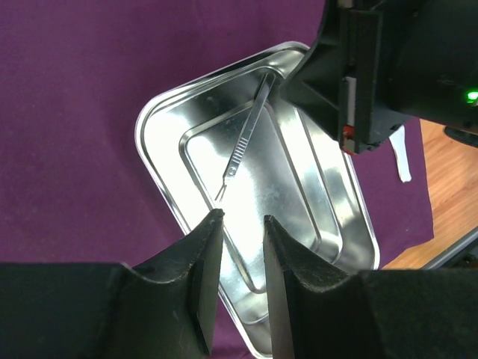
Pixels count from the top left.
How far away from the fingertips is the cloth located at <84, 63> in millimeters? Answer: 159 millimetres
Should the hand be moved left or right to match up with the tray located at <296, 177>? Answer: Right
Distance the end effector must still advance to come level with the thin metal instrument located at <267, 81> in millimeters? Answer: 157 millimetres
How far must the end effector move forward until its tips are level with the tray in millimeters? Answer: 110 millimetres
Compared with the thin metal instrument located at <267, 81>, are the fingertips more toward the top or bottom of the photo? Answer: Bottom
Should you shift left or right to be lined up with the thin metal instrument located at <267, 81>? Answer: Right
